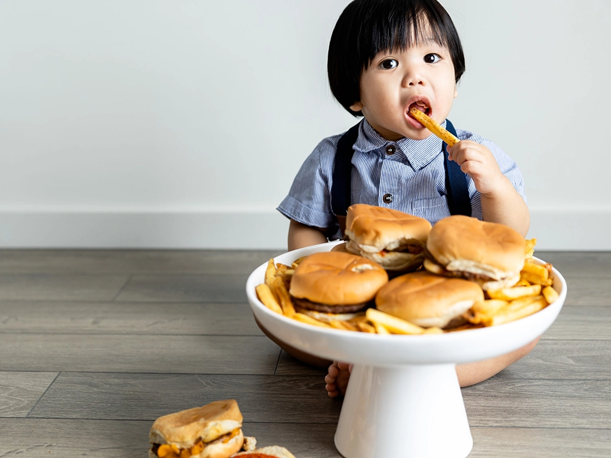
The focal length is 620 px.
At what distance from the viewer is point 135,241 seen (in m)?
1.94

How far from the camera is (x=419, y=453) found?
0.79 meters

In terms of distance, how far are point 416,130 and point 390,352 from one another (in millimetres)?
529

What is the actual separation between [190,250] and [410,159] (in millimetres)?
984

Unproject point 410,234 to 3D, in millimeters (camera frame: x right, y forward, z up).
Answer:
(119, 703, -6)

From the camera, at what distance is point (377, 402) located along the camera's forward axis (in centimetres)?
79

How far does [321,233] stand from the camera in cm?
126

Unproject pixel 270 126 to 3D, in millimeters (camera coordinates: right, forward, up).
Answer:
(-102, 1826, 301)

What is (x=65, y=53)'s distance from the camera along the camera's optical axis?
1.83m

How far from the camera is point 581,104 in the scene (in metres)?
1.74

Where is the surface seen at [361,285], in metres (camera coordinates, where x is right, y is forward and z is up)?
(0.06, 0.65, -0.06)

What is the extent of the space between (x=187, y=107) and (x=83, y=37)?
1.18 feet

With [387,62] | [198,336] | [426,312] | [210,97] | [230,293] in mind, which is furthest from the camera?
[210,97]

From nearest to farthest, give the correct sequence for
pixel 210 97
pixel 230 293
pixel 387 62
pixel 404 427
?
pixel 404 427
pixel 387 62
pixel 230 293
pixel 210 97

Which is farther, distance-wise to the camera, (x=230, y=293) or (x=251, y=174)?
(x=251, y=174)

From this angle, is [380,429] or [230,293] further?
[230,293]

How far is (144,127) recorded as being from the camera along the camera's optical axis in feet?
6.12

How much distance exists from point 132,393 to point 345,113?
3.44ft

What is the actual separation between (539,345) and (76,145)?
56.8 inches

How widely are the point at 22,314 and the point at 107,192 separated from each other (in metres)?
0.63

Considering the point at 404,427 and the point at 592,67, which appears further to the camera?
the point at 592,67

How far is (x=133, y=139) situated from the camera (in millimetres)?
1881

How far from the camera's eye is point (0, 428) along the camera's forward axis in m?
0.92
